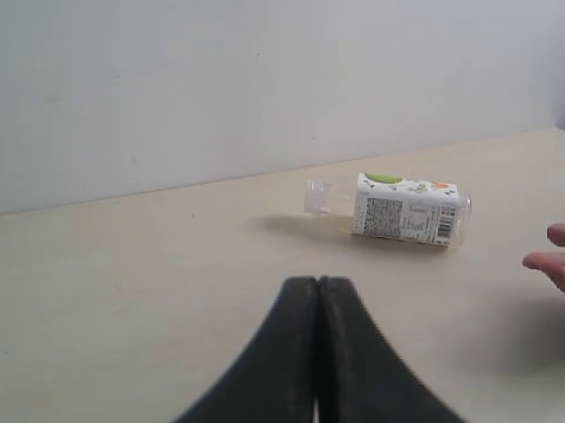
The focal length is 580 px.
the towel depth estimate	No towel in this image
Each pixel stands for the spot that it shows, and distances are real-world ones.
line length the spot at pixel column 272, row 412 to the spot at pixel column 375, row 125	0.801m
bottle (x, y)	column 402, row 210
